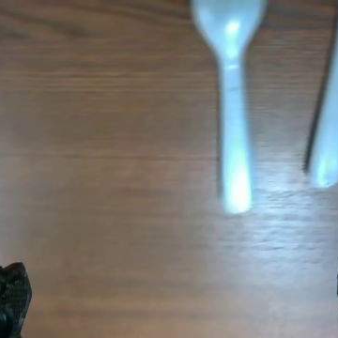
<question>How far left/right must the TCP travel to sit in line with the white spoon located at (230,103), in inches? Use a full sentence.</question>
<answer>The lateral offset of the white spoon located at (230,103) from the gripper fingertips is 1.2 in right.</answer>
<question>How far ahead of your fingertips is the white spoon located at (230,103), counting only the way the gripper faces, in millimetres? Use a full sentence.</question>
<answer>The approach depth from the fingertips to the white spoon located at (230,103) is about 105 mm.</answer>
